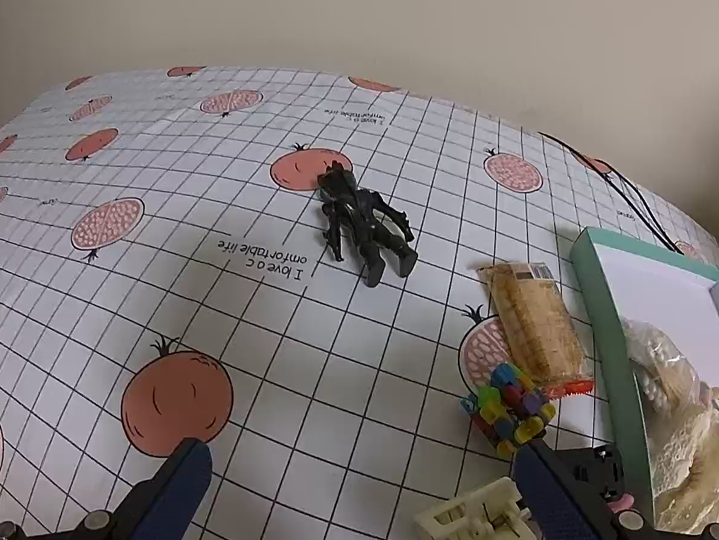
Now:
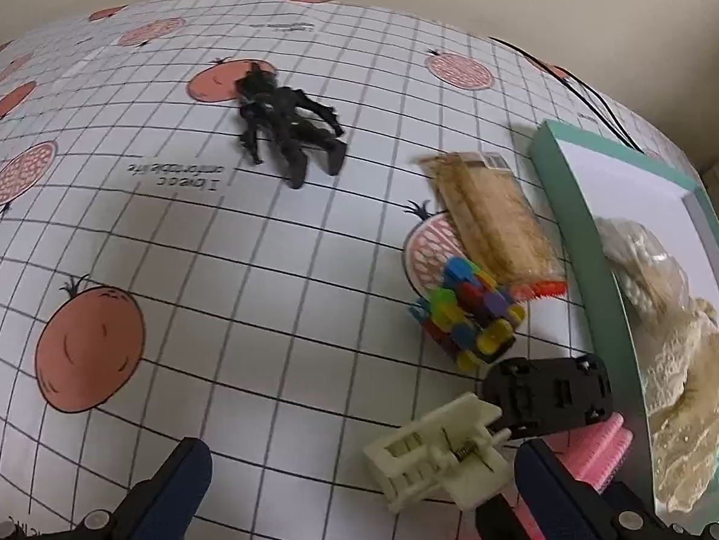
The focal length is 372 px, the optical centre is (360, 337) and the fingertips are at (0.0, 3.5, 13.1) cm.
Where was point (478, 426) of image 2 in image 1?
[511, 502]
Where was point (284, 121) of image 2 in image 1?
[364, 224]
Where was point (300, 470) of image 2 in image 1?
[359, 527]
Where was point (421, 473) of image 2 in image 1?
[460, 539]
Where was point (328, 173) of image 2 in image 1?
[399, 275]
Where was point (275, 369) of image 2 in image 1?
[346, 443]
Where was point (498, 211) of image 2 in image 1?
[541, 320]
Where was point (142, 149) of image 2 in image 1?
[230, 227]
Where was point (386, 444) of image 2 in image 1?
[435, 514]
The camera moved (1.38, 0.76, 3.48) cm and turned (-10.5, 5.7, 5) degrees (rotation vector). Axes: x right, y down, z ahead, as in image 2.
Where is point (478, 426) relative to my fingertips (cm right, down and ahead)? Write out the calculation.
Same point in image 1: (511, 502)
Lens distortion: too large to triangulate
Estimated depth ~ 11.5 cm
Right of the camera ~ 3.9 cm
Down from the camera ~ 2.9 cm
Offset = (right, down, depth) - fingertips = (3.9, 2.9, 11.5) - (0.0, 3.5, 13.1) = (3.9, -0.6, -1.6) cm
Between the fingers? maybe
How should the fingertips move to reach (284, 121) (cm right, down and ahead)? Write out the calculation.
Same point in image 1: (364, 224)
Lens distortion: too large to triangulate
Estimated depth ~ 17.9 cm
Right of the camera ~ -4.2 cm
Down from the camera ~ -12.0 cm
Offset = (right, down, depth) - fingertips = (-4.2, -12.0, 17.9) - (0.0, 3.5, 13.1) = (-4.2, -15.5, 4.8) cm
Between the fingers? no
